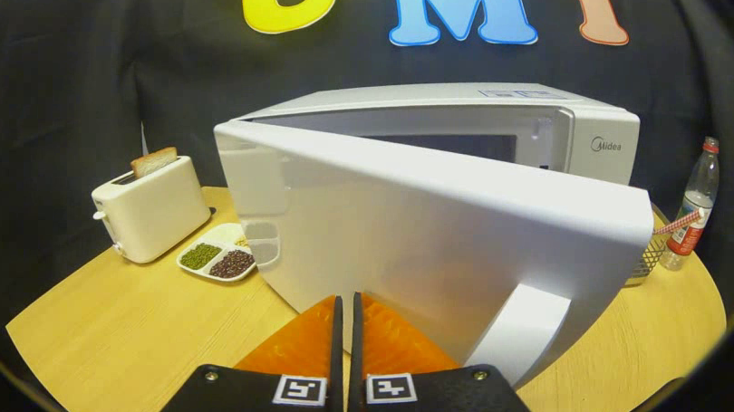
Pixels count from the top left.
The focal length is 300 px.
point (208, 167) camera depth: 29.8 inches
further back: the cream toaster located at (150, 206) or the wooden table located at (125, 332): The cream toaster
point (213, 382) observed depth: 2.5 inches
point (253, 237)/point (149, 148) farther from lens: Point (149, 148)
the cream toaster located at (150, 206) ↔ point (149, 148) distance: 21.2 inches
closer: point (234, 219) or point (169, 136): Point (234, 219)
